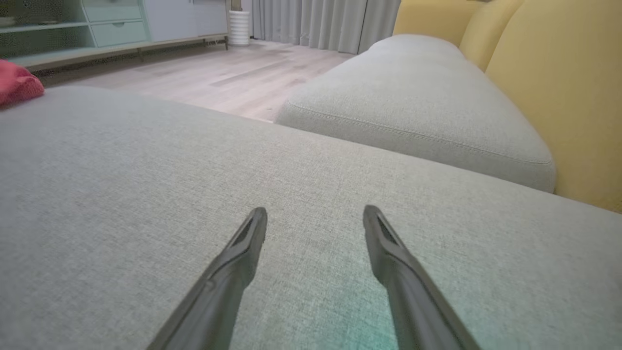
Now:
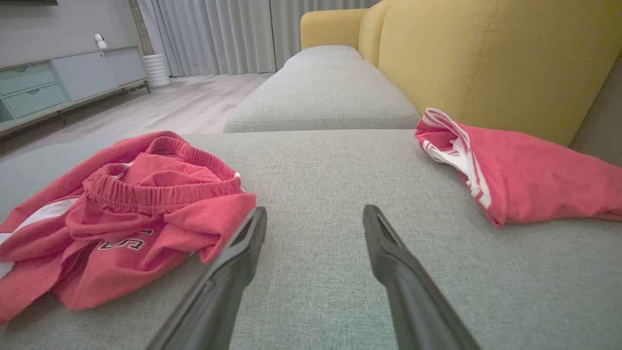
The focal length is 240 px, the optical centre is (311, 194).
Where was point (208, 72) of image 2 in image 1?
[288, 40]
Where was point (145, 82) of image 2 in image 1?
[225, 38]
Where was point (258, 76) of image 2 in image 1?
[337, 55]
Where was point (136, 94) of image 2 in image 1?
[214, 48]
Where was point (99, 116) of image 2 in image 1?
[174, 62]
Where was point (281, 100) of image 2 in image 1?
[359, 92]
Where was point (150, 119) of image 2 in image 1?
[218, 77]
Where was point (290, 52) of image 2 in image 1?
[378, 35]
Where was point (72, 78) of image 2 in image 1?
[157, 18]
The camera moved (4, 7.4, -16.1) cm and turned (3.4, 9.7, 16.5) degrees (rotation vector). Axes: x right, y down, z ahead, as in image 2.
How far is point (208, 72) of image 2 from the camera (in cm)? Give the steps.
Match in image 1: (288, 40)
Lens distortion: small
Without the rotation = (288, 40) rotated by (-3.4, -9.7, -16.5) degrees = (206, 71)
Disparity in x = 206 − 208 = -2 px, too small to triangulate
Depth by eye ≈ 363.0 cm
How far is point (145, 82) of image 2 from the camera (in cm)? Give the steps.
Match in image 1: (225, 38)
Lens distortion: small
Without the rotation = (225, 38) rotated by (-3.4, -9.7, -16.5) degrees = (137, 82)
Disparity in x = 137 − 145 = -8 px, too small to triangulate
Depth by eye ≈ 270.8 cm
